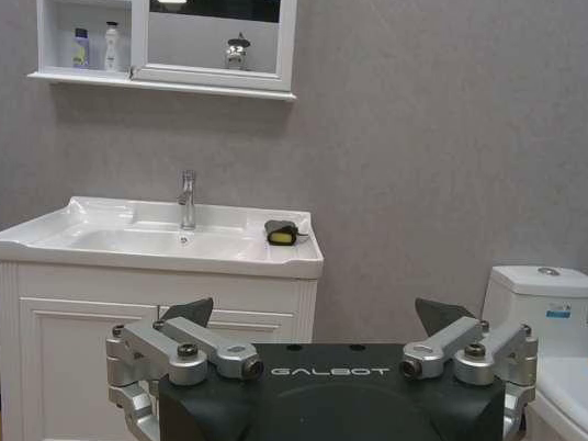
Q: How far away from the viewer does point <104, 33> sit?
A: The depth is 1.307 m.
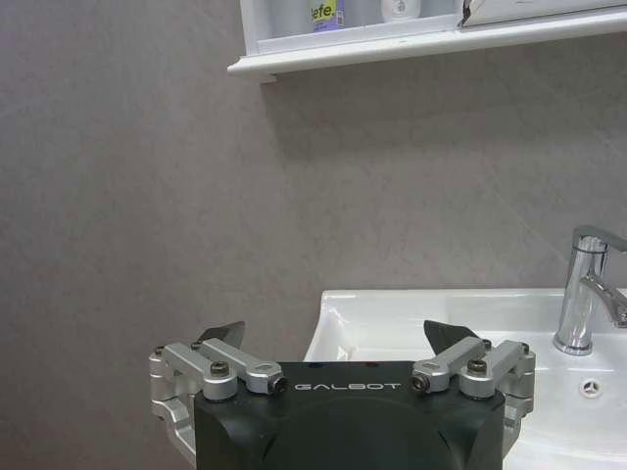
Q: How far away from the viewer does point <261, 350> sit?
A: The depth is 0.771 m.
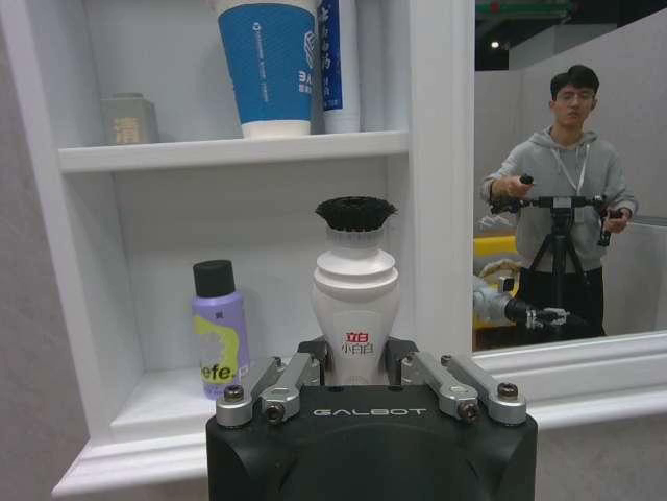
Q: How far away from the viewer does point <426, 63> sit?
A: The depth is 0.269 m.
